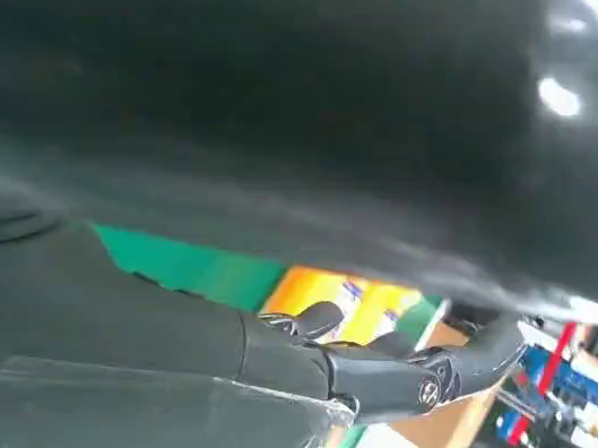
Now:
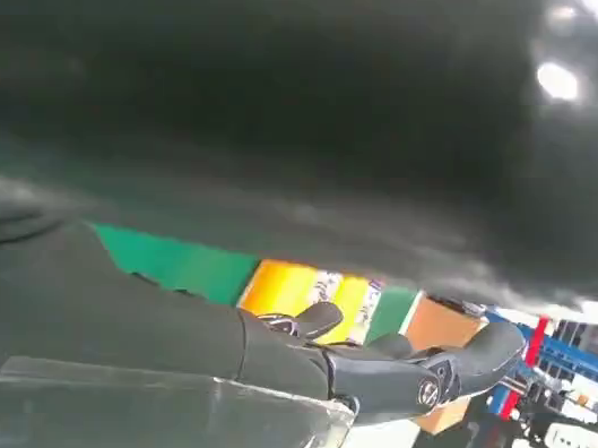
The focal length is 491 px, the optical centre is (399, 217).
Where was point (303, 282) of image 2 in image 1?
hidden
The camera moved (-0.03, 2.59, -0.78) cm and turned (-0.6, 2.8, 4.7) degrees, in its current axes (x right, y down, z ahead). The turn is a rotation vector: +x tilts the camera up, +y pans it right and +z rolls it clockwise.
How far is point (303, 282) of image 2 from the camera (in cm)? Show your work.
In image 1: hidden, so can't triangulate
Estimated depth ≈ 41.8 cm
